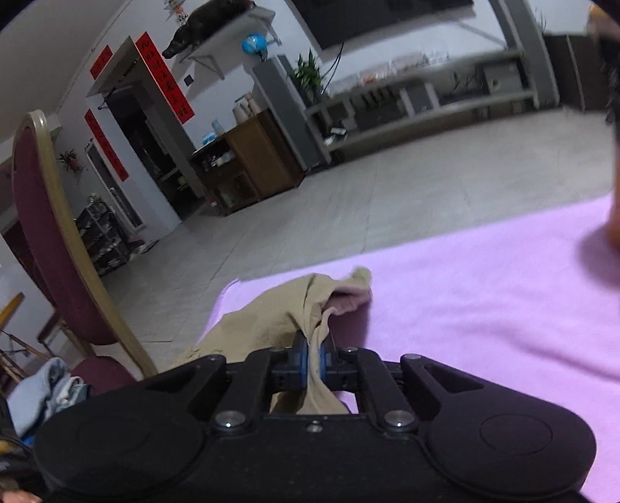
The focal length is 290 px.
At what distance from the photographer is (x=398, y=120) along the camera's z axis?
174.5 cm

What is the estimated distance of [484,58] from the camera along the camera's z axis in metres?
1.292

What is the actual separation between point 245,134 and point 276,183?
17.86 inches

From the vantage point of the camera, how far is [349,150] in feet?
7.103

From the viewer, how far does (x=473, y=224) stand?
96.7 centimetres

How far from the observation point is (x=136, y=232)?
3.298 meters

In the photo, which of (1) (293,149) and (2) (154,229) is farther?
(2) (154,229)

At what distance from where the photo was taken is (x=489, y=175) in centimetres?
114.6

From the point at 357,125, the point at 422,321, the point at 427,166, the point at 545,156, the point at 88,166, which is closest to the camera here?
the point at 422,321

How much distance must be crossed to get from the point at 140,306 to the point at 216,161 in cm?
130.3

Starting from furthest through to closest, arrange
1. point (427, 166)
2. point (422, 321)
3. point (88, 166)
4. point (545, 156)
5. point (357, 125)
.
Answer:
point (88, 166)
point (357, 125)
point (427, 166)
point (545, 156)
point (422, 321)

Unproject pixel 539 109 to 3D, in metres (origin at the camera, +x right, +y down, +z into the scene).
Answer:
(1.610, -1.145, 1.373)

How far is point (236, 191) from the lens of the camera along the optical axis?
2.292m

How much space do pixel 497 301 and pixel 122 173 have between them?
3771 millimetres

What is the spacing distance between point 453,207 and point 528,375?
3.426ft

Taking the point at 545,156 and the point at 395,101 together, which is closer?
the point at 545,156

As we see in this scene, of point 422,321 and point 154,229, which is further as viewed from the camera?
point 154,229

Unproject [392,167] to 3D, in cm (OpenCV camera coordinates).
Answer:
(46.6, -62.2, 166.4)

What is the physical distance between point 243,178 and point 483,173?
173.9cm

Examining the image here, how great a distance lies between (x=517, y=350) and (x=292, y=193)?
203.4cm

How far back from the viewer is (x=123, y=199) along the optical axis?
3.048 m

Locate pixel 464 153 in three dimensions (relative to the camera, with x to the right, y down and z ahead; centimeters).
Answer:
(84.5, -65.6, 140.8)

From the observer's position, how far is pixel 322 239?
1.381 meters
